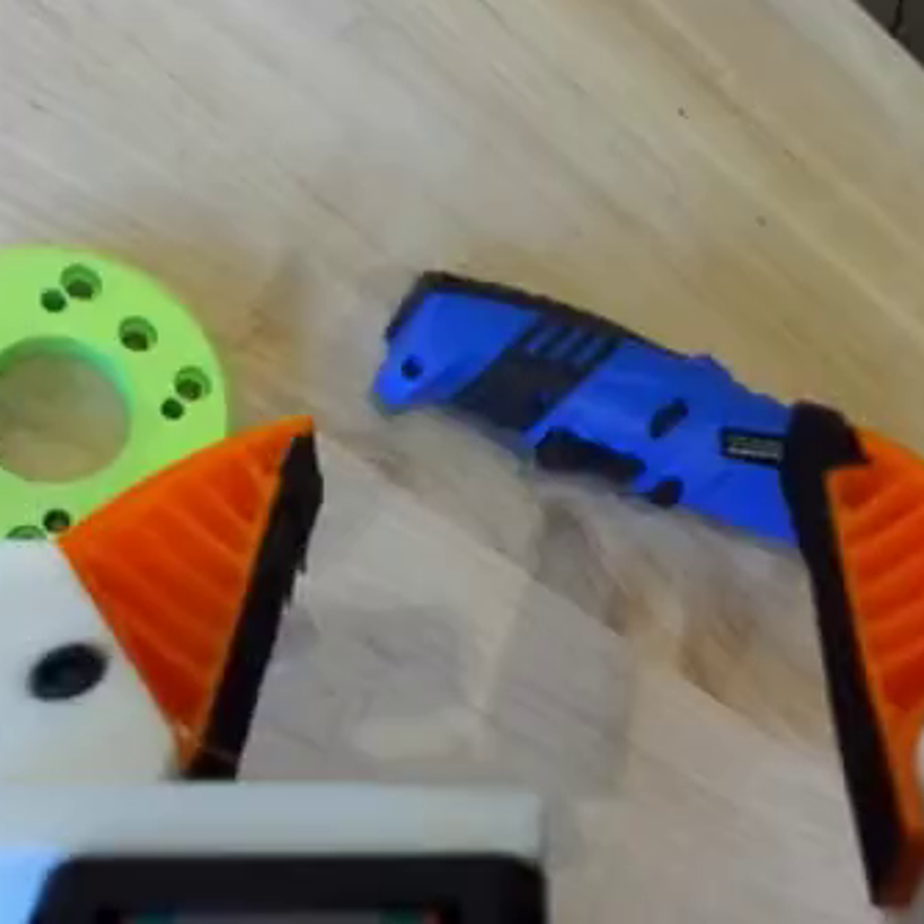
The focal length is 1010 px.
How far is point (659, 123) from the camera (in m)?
0.388
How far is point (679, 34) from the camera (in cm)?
40.2
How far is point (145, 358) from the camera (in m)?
0.265
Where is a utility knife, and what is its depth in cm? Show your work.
Pixel: (596, 427)
Edge pixels: (582, 473), (631, 332)
Apparent size = sqrt((631 - 582)**2 + (473 - 332)**2) = 149 px
Actual size ~ 4.6 cm
Depth = focal length * actual size / apparent size = 1010 * 4.6 / 149 = 31.2 cm
